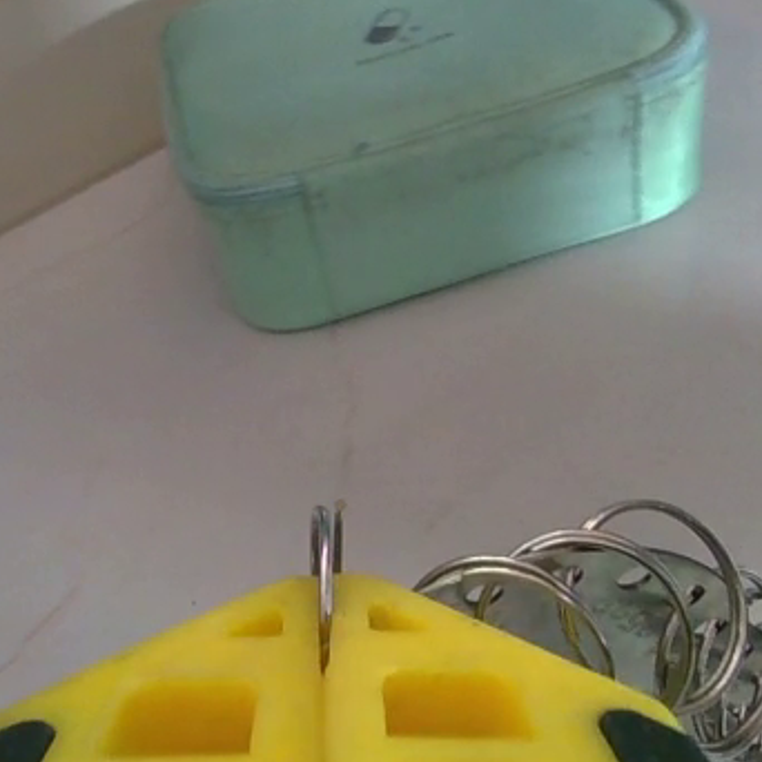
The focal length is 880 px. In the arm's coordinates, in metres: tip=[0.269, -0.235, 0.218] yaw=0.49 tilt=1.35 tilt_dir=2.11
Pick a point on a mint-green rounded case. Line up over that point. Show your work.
Mint-green rounded case: at (442, 108)
Spot straight below the gripper: below the picture
Offset right in the picture ≈ 0.034 m
Offset up in the picture ≈ 0.310 m
Picture right, in the arm's axes = (cos(yaw), sin(yaw)) = (cos(0.49), sin(0.49)) = (0.882, 0.471)
Picture up, in the arm's axes = (-sin(yaw), cos(yaw)) = (-0.471, 0.882)
Move = offset right × picture right + offset up × picture up = 0.034 × (0.882, 0.471) + 0.310 × (-0.471, 0.882) = (-0.116, 0.289) m
Goal = tip + move = (0.269, -0.235) + (-0.116, 0.289) = (0.153, 0.054) m
Length of the move = √((-0.116)² + 0.289²) = 0.311 m
Lined up before moving (within 0.02 m)? 0.311 ≥ 0.02, so no
